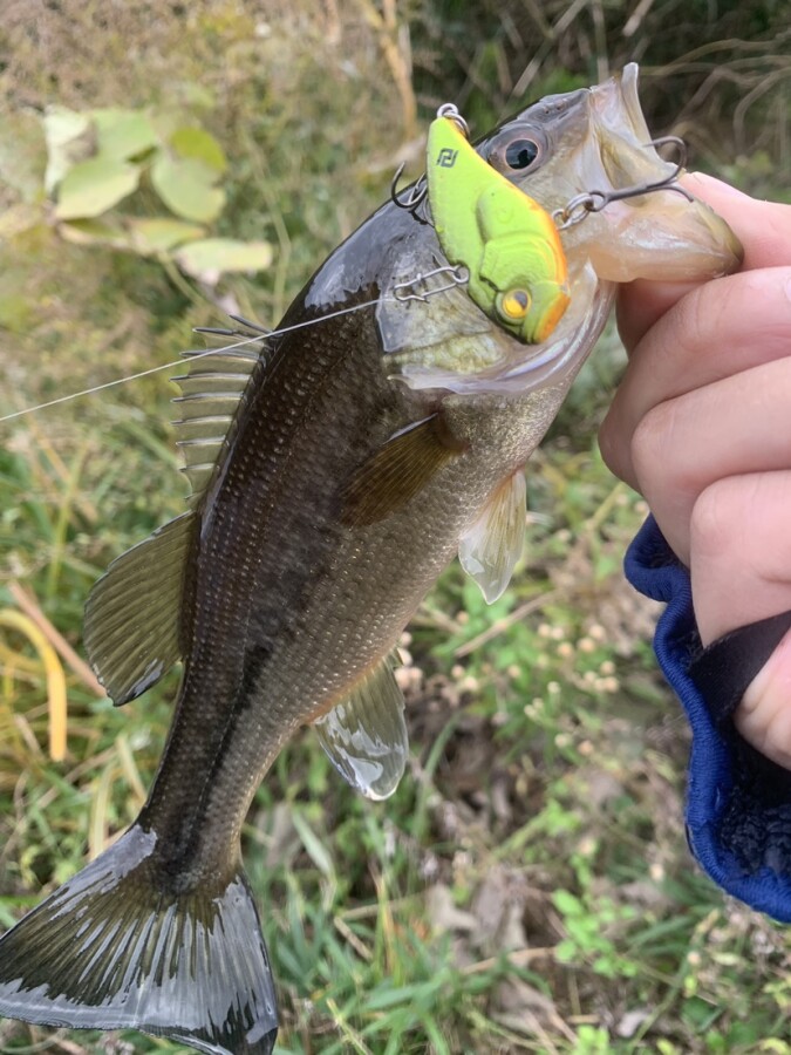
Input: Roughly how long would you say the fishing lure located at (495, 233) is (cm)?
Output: 5.6
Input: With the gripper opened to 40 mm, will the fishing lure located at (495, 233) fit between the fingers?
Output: Yes
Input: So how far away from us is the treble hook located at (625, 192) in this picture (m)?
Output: 0.219
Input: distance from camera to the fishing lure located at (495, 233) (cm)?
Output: 22.2
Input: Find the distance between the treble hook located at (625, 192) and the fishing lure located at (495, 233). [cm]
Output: 3.0
